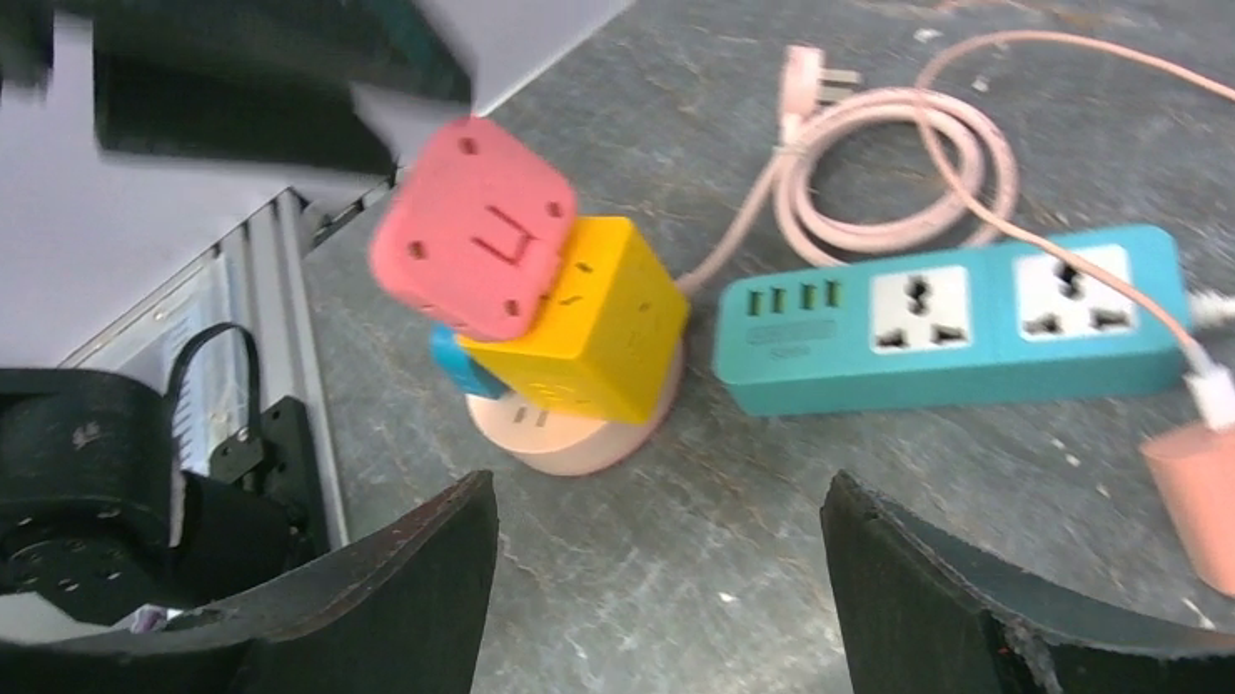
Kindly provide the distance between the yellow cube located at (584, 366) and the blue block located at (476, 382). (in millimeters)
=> 72
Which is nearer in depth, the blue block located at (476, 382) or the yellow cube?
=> yellow cube
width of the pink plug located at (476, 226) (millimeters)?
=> 57
